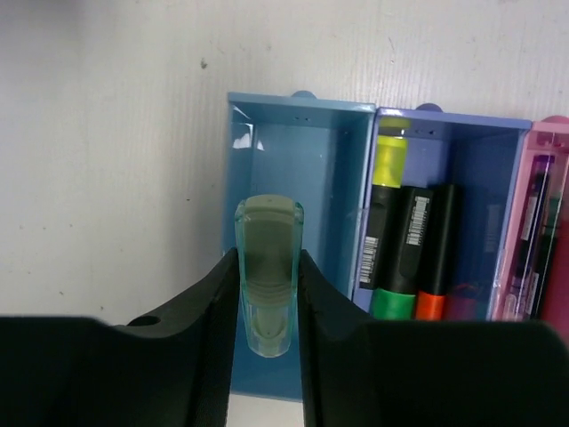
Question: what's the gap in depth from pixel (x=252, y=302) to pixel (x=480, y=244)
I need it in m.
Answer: ~0.056 m

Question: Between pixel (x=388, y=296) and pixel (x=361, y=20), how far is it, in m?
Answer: ~0.188 m

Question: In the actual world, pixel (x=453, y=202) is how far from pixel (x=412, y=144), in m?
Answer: ~0.049 m

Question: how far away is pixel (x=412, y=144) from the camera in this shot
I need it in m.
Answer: ~0.239 m

